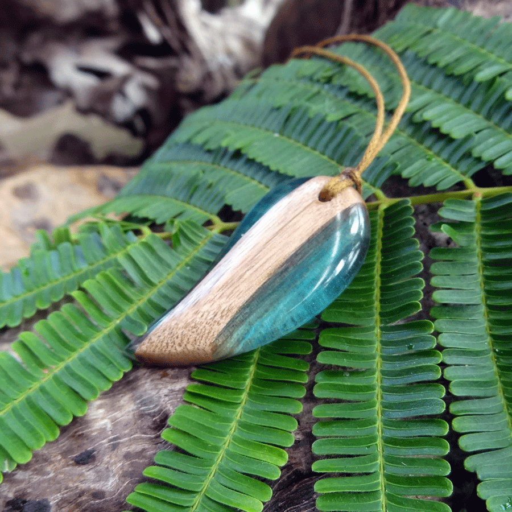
(1) open gripper how much for the knotted cord loop located at 378,133, in meters?
Solution: 0.034m
(2) Can the hand, opened 0.0094m, get around the resin and wood necklace located at 278,258?
Solution: No
(3) Between the knotted cord loop located at 378,133 and the resin and wood necklace located at 278,258, how far is it, in meters?
Solution: 0.036m
